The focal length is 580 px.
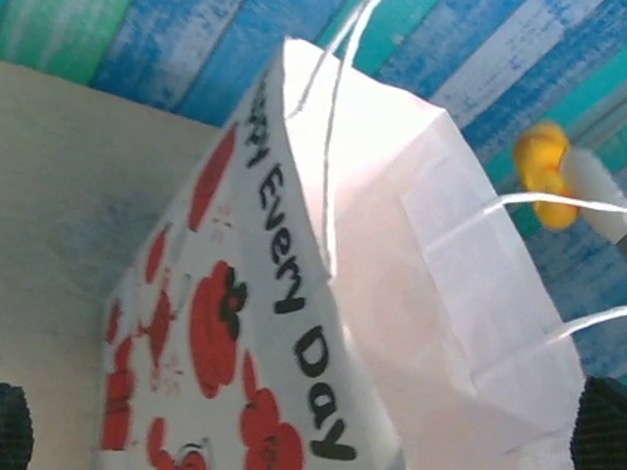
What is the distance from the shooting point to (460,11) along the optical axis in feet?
2.084

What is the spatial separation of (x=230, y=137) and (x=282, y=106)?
0.052m

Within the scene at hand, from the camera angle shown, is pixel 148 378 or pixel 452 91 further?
pixel 452 91

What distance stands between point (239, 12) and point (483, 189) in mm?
358

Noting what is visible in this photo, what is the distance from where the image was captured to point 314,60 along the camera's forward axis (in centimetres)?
28.5

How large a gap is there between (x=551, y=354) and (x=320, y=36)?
1.476 feet

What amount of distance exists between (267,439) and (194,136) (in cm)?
46.0

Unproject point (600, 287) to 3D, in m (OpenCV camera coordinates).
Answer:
(0.399, 0.073, 0.817)

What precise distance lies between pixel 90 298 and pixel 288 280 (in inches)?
10.82

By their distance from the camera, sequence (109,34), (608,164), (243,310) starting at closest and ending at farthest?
(243,310), (109,34), (608,164)

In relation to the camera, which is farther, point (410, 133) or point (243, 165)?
point (410, 133)

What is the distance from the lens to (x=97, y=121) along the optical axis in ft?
1.774

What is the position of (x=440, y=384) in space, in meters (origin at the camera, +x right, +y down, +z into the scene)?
(0.064, 0.076, 0.302)

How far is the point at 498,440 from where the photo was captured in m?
0.271

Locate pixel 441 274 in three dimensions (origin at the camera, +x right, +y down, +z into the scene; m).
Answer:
(0.069, 0.021, 0.317)

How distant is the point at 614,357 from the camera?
0.787 metres

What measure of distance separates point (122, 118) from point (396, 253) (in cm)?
34.8

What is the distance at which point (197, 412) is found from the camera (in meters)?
0.251

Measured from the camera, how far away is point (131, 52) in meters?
0.564

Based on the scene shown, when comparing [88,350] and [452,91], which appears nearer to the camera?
[88,350]

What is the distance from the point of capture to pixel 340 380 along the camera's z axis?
179 mm

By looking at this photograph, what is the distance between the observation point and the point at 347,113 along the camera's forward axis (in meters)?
0.316

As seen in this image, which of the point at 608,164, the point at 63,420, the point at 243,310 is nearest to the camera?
the point at 243,310
